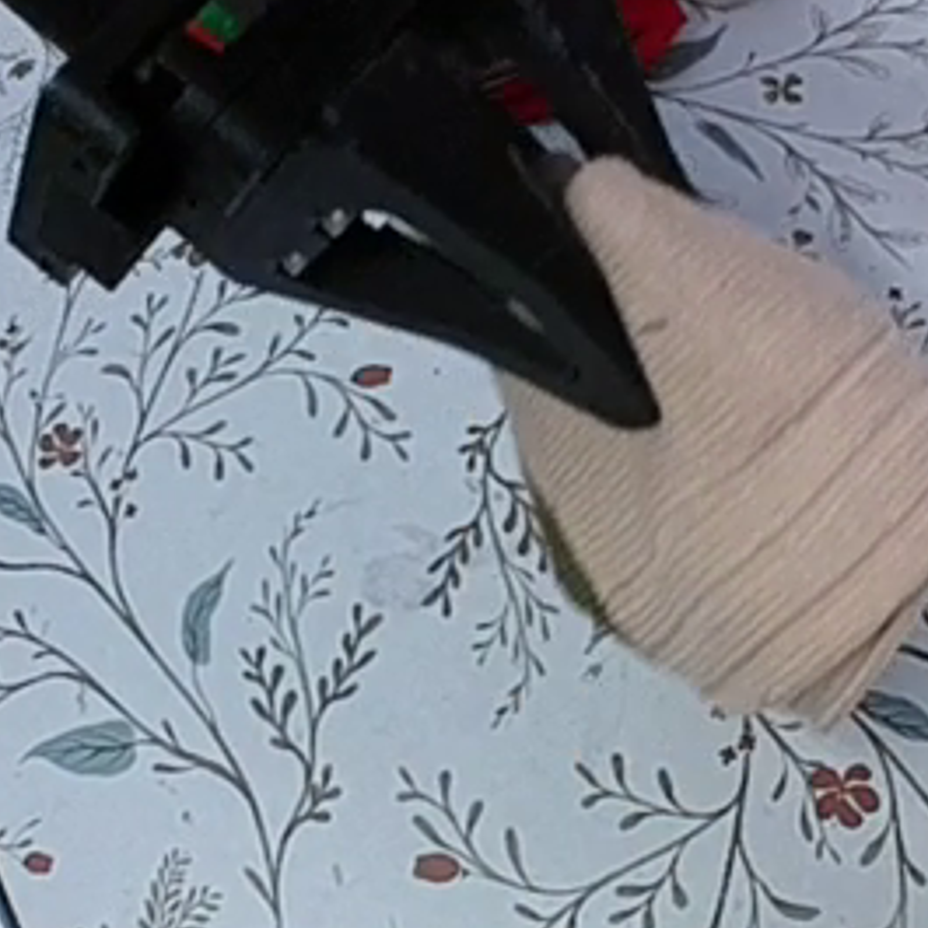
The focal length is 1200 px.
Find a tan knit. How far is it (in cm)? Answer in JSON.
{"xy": [761, 541], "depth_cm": 17.6}
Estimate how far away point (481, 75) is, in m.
0.19
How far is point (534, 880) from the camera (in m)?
0.25
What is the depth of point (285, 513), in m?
0.31
